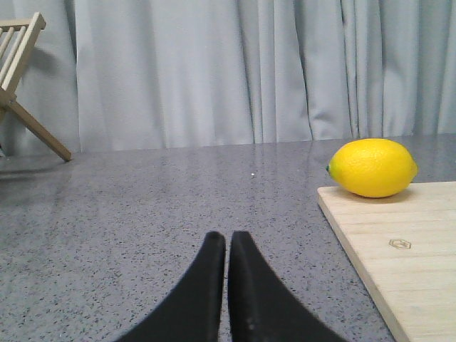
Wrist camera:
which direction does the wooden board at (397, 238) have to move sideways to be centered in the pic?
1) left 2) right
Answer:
1
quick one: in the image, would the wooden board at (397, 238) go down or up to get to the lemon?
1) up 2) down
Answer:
1
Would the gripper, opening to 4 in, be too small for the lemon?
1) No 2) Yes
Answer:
1
